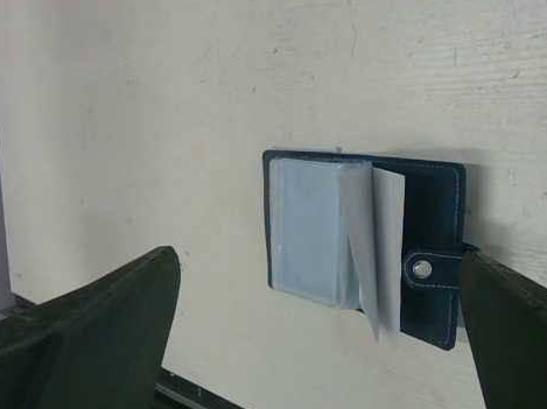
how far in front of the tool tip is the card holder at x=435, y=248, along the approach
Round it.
The card holder at x=435, y=248 is 8 centimeters ahead.
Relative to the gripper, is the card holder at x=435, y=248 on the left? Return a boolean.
False
